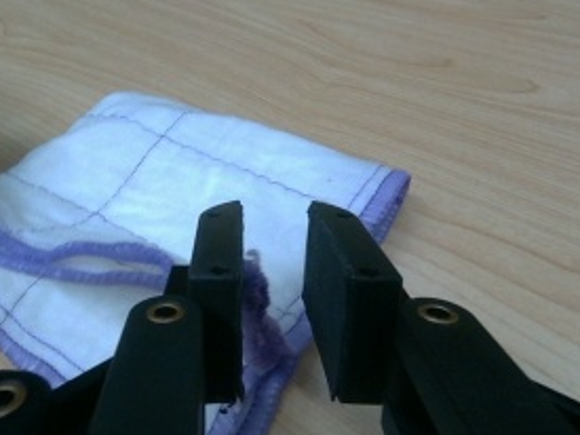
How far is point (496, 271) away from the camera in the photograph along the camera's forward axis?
0.17 m

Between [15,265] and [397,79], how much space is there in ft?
0.66

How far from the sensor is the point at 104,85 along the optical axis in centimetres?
26.5

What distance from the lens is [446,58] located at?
0.847 ft

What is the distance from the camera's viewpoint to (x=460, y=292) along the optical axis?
0.17 m

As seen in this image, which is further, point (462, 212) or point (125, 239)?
point (462, 212)

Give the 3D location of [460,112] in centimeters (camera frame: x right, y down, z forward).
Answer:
(8.0, -4.9, 22.9)

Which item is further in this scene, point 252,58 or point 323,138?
point 252,58

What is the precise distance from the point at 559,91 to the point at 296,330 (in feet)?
0.59

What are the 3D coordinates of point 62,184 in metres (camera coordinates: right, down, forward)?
(-0.095, -0.014, 0.181)

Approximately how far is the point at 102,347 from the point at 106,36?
0.790ft

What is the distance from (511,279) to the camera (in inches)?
6.81

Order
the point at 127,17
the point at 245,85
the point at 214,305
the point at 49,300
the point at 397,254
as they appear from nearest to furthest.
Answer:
1. the point at 214,305
2. the point at 49,300
3. the point at 397,254
4. the point at 245,85
5. the point at 127,17

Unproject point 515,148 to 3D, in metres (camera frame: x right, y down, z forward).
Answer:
(0.097, -0.030, 0.213)

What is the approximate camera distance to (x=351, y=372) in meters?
0.08

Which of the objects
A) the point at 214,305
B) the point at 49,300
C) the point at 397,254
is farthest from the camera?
the point at 397,254

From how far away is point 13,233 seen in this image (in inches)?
6.51

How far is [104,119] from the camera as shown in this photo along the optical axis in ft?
0.66

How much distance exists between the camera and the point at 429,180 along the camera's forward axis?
0.20 m

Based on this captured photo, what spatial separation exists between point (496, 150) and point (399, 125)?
4.3 cm

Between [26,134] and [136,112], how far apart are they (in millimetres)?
88

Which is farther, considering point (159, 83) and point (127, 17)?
point (127, 17)

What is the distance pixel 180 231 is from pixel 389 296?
110mm
